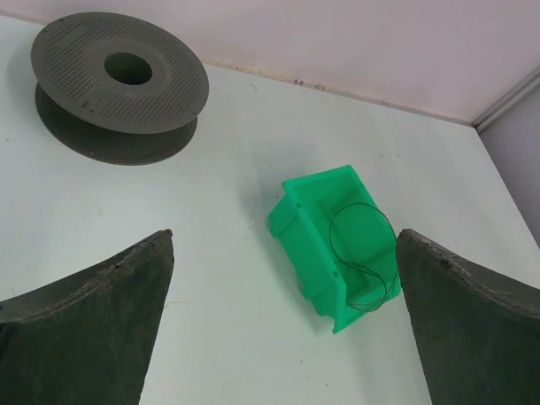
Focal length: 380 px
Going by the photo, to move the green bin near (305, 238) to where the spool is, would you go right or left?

left

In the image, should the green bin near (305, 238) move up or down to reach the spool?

up

